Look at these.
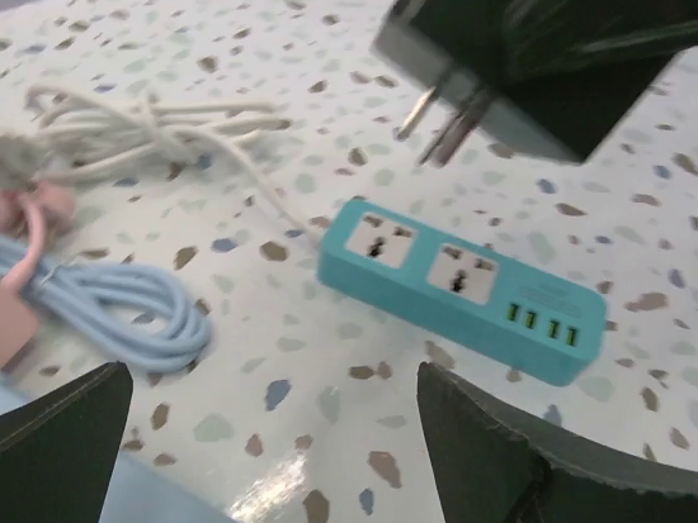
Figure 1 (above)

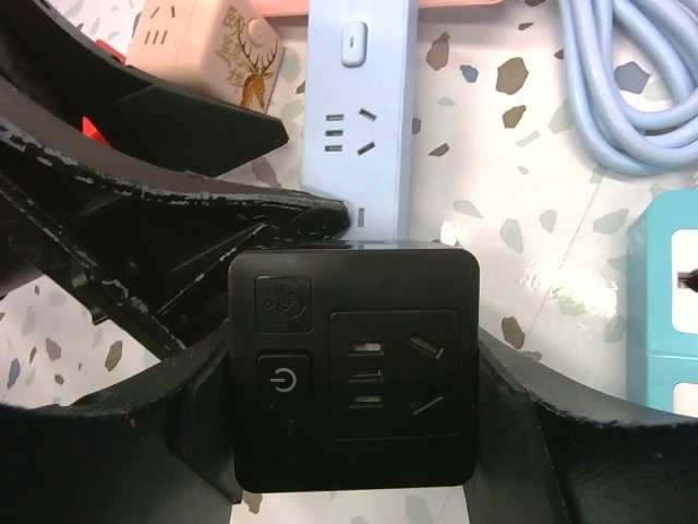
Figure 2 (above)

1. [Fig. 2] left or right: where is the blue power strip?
right
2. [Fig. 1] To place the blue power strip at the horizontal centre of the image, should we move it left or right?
left
